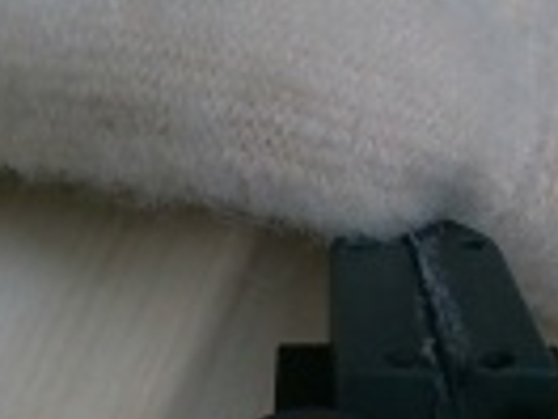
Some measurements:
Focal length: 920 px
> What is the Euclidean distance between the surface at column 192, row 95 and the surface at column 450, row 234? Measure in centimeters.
3.5 centimetres
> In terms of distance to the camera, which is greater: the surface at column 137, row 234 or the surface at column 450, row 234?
the surface at column 137, row 234
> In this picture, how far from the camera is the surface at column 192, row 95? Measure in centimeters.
10.9 centimetres
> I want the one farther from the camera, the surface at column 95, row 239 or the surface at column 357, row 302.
the surface at column 95, row 239
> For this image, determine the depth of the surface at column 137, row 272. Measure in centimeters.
11.5 centimetres
